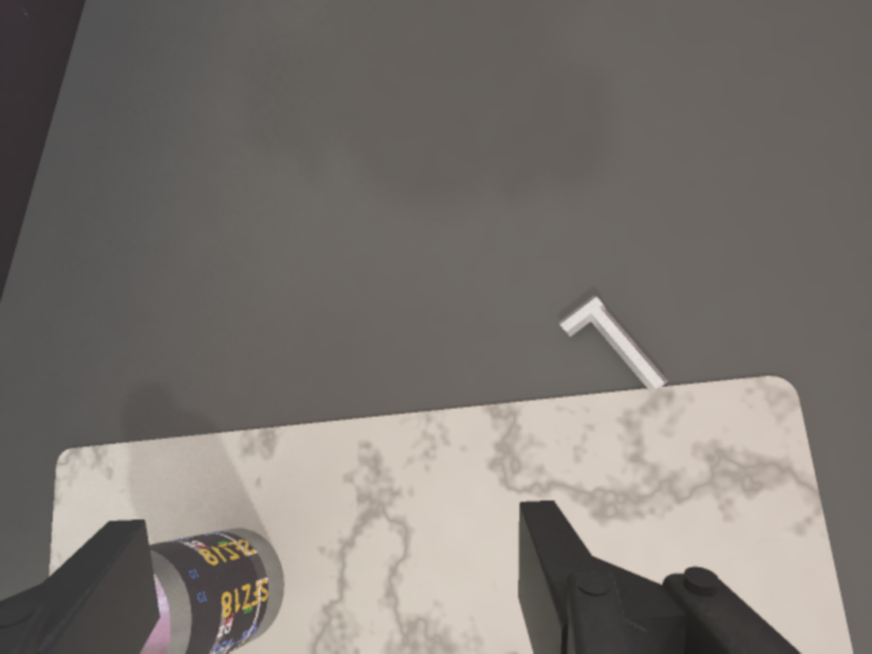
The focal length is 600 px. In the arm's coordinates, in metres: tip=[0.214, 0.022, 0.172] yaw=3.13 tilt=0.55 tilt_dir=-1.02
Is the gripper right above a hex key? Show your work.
Hex key: at (616, 339)
Going straight down, the gripper lands at: (505, 495)
Gap right in the picture ≈ 0.056 m
Gap up in the picture ≈ 0.067 m
Picture right, in the arm's axes = (cos(yaw), sin(yaw)) = (cos(3.13), sin(3.13)) = (-1.000, 0.012)
Picture up, in the arm's axes = (-sin(yaw), cos(yaw)) = (-0.012, -1.000)
Move = gap right × picture right + gap up × picture up = 0.056 × (-1.000, 0.012) + 0.067 × (-0.012, -1.000) = (-0.057, -0.066) m
Goal = tip + move = (0.214, 0.022) + (-0.057, -0.066) = (0.157, -0.044) m
Distance to move = √((-0.057)² + (-0.066)²) = 0.087 m
Lined up (within 0.02 m)? 0.087 ≥ 0.02, so no
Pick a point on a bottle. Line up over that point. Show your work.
Bottle: at (214, 592)
Going straight down, the gripper lands at: (505, 495)
Gap right in the picture ≈ -0.117 m
Gap up in the picture ≈ -0.032 m
Picture right, in the arm's axes = (cos(yaw), sin(yaw)) = (cos(3.13), sin(3.13)) = (-1.000, 0.012)
Picture up, in the arm's axes = (-sin(yaw), cos(yaw)) = (-0.012, -1.000)
Move = gap right × picture right + gap up × picture up = -0.117 × (-1.000, 0.012) + (-0.032) × (-0.012, -1.000) = (0.117, 0.031) m
Goal = tip + move = (0.214, 0.022) + (0.117, 0.031) = (0.331, 0.053) m
Distance to move = √(0.117² + 0.031²) = 0.121 m
Lined up already (within 0.02 m)? 0.121 ≥ 0.02, so no
